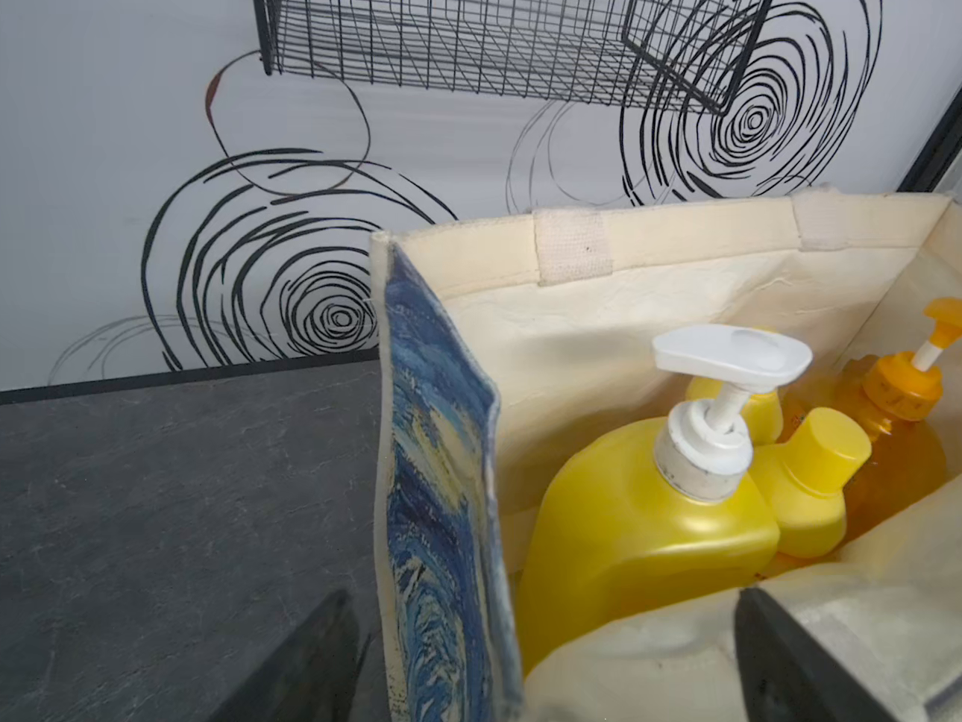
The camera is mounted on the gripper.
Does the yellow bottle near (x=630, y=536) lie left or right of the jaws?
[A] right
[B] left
A
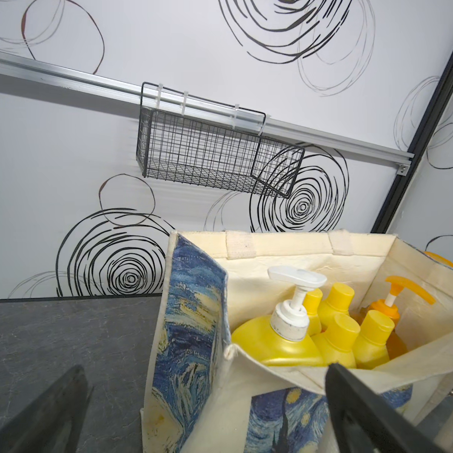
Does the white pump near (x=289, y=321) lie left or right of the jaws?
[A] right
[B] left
A
